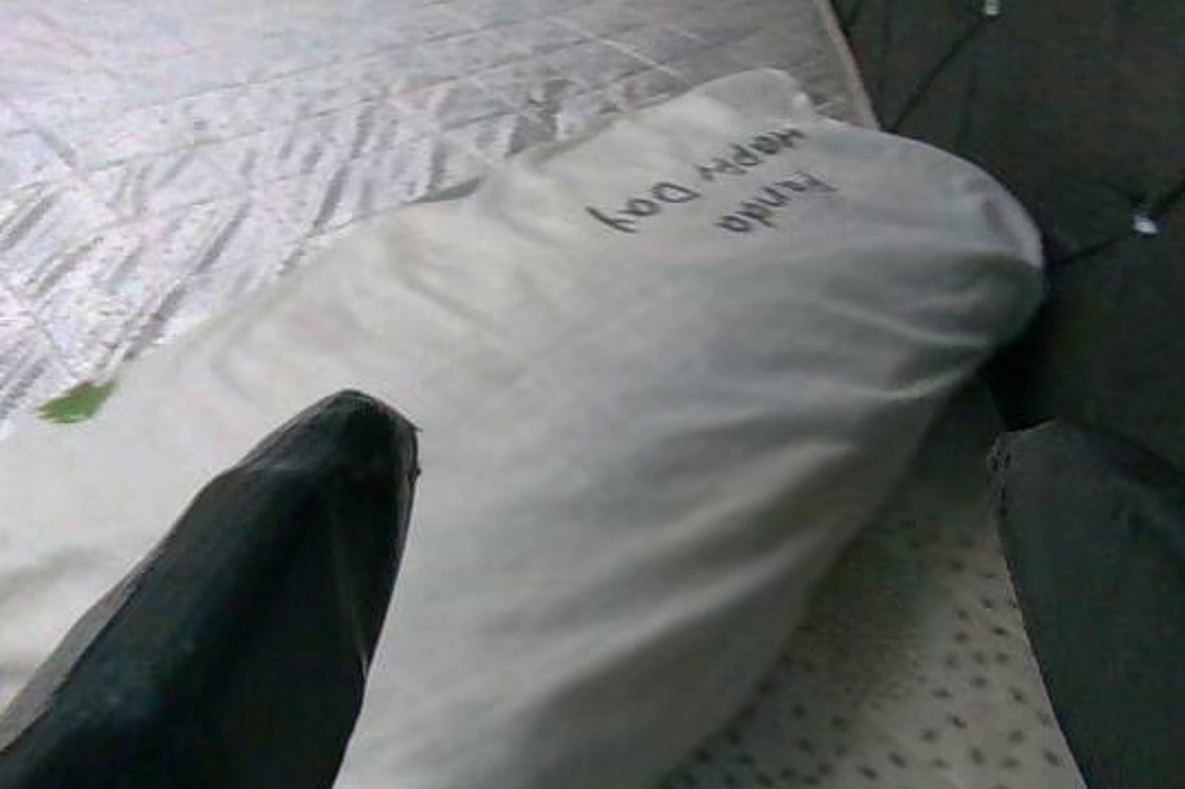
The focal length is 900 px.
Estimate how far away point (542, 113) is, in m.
0.891
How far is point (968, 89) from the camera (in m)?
0.684
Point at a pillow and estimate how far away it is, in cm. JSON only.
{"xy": [593, 417], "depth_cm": 36.4}
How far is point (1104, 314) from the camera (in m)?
0.483
